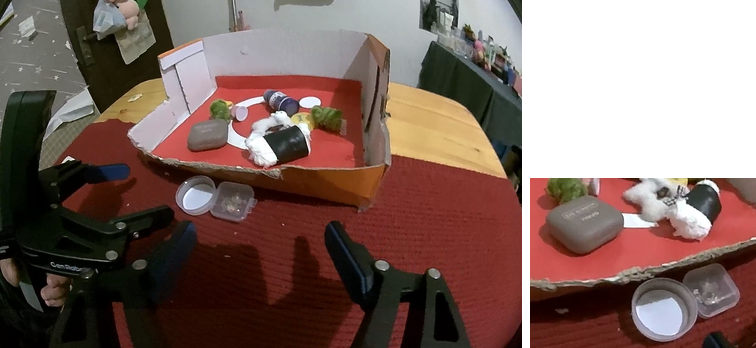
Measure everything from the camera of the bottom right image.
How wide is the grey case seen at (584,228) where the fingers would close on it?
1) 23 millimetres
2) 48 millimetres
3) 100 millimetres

2)

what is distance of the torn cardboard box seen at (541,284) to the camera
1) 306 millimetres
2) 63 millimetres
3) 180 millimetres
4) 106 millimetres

4)

